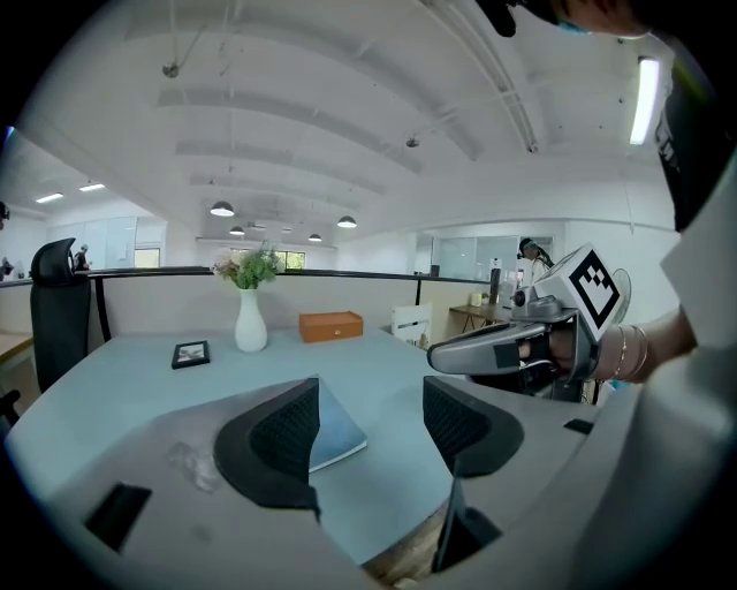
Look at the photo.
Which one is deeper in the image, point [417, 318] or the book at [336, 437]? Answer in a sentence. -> Between the book at [336, 437] and point [417, 318], the one lying at greater depth is point [417, 318].
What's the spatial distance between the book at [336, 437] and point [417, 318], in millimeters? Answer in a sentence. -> The 3D distance between the book at [336, 437] and point [417, 318] comes to 898 millimeters.
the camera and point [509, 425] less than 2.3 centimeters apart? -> No.
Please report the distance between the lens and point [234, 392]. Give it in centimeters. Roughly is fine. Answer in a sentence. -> Point [234, 392] sits 30 centimeters from the camera.
